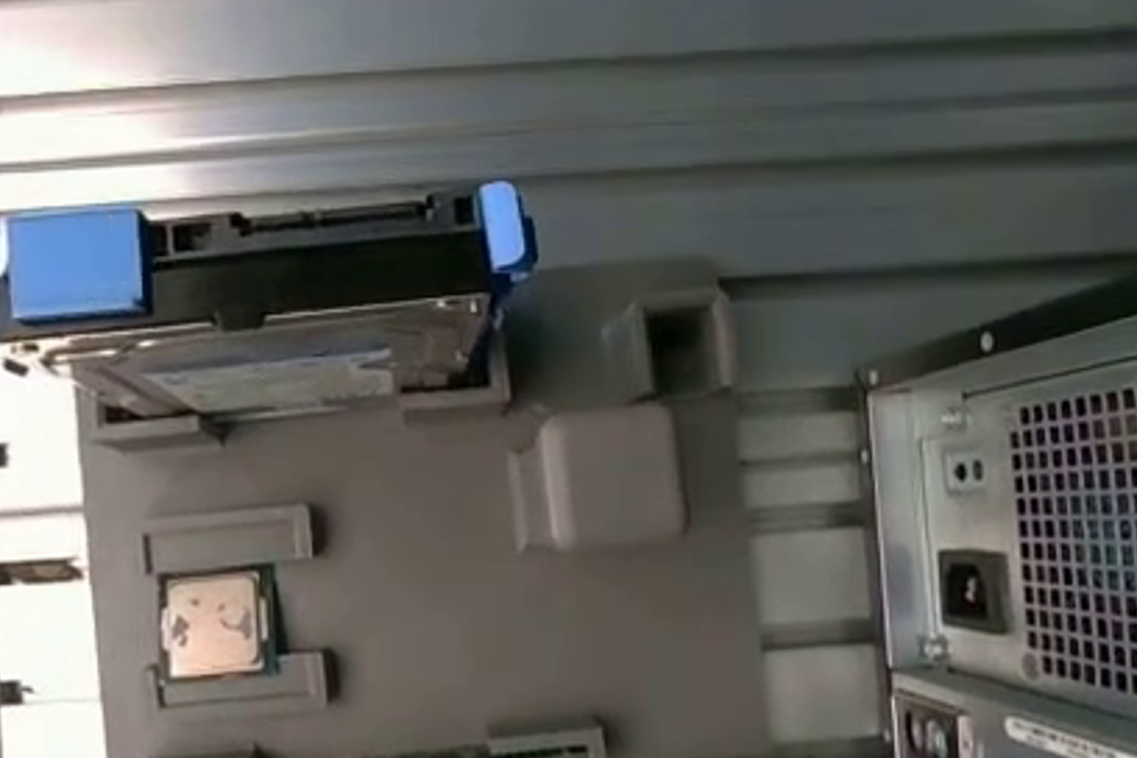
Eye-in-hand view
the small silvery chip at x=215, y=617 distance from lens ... 35.5 cm
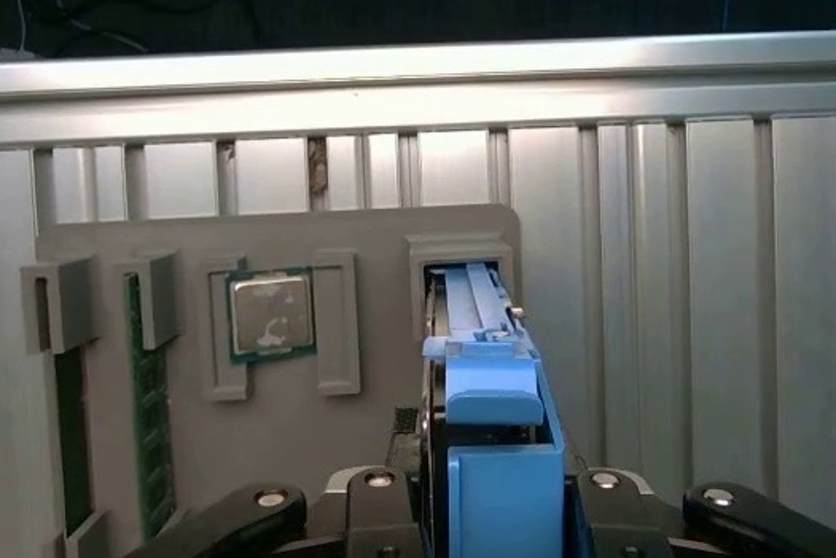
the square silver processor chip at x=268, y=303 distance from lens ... 26.2 cm
